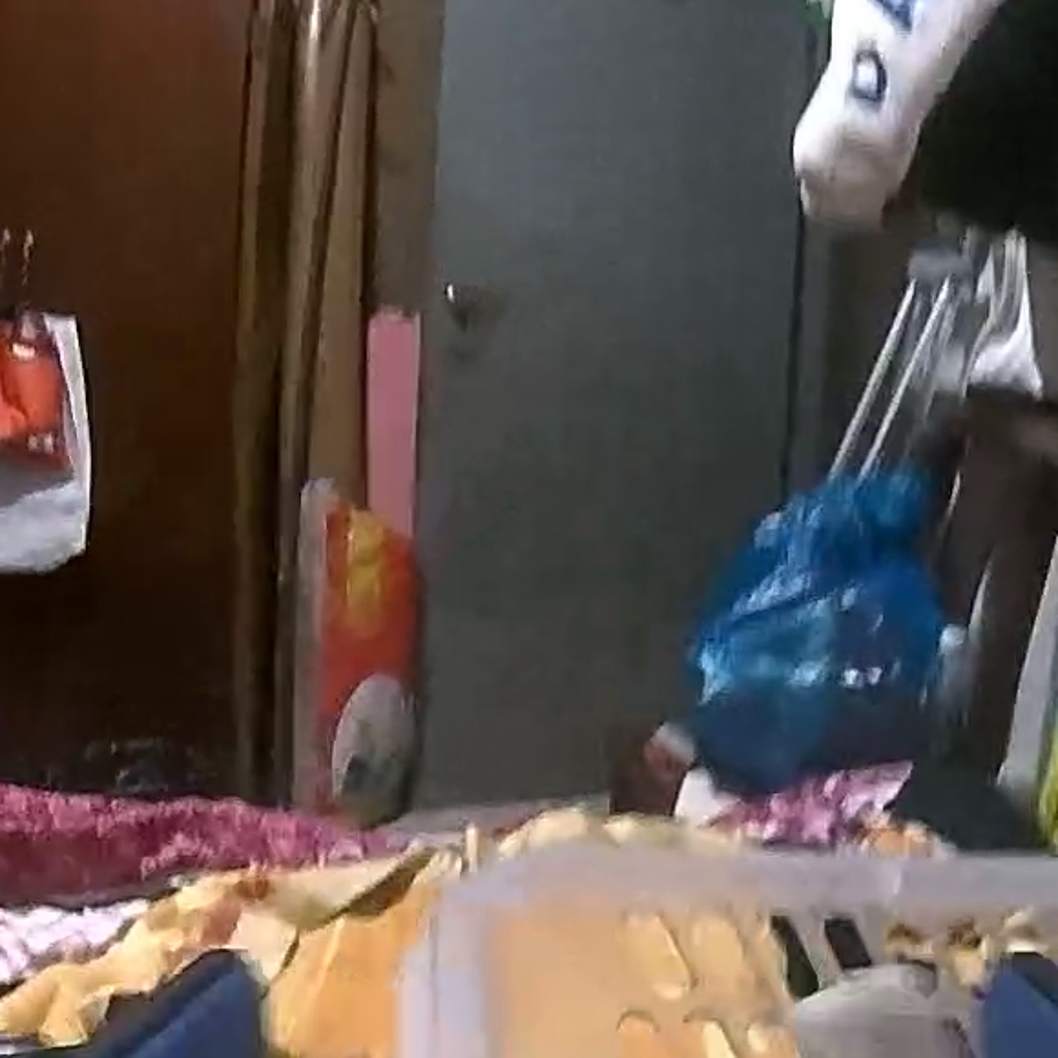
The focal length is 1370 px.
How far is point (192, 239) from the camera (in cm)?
212.5
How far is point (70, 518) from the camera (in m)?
2.130
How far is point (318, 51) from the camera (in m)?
2.417
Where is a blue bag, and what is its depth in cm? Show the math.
Position in the image: (818, 648)
Opposite edges: (692, 646), (942, 619)
Apparent span = √((942 - 692)² + (646 - 619)²) = 251 px
True span ≈ 30.8 cm
Depth = focal length · true span / apparent span = 1370 · 30.8 / 251 = 168.1 cm
